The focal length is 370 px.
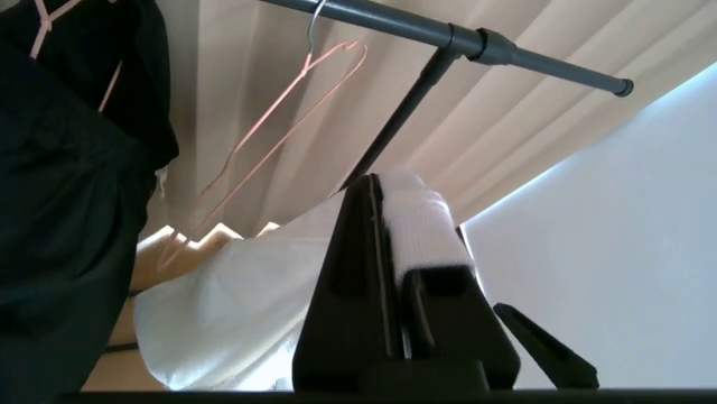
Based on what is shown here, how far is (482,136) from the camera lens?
108.7cm

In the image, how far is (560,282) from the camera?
126.5 cm

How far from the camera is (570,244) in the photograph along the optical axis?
48.73 inches

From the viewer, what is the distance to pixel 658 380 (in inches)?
39.69

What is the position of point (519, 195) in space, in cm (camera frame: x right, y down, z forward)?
(64.3, -2.1, 142.0)

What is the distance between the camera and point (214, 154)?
0.976 m

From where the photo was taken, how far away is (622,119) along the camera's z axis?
3.543 feet

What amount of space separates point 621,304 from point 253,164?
1.179 metres

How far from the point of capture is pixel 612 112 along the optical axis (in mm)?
1060

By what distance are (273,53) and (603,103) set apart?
3.019 ft

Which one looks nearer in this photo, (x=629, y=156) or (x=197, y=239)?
(x=629, y=156)

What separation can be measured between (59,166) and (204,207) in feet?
2.679

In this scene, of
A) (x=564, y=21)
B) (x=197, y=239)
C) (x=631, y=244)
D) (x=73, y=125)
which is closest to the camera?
(x=73, y=125)

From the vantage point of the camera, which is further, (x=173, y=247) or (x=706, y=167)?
(x=173, y=247)

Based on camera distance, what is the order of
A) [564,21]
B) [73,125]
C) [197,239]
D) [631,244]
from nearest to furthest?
[73,125]
[564,21]
[631,244]
[197,239]

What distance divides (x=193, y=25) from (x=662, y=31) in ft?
3.302

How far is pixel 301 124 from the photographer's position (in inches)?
36.74

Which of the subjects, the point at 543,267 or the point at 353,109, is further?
the point at 543,267

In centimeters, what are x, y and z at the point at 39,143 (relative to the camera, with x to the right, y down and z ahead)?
(-32.4, -5.9, 37.0)

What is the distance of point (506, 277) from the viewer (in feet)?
4.828

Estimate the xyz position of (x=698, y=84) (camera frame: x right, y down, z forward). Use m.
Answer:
(0.899, -0.304, 0.945)

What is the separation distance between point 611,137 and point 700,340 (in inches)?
23.61

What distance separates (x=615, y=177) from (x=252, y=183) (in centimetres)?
112.3
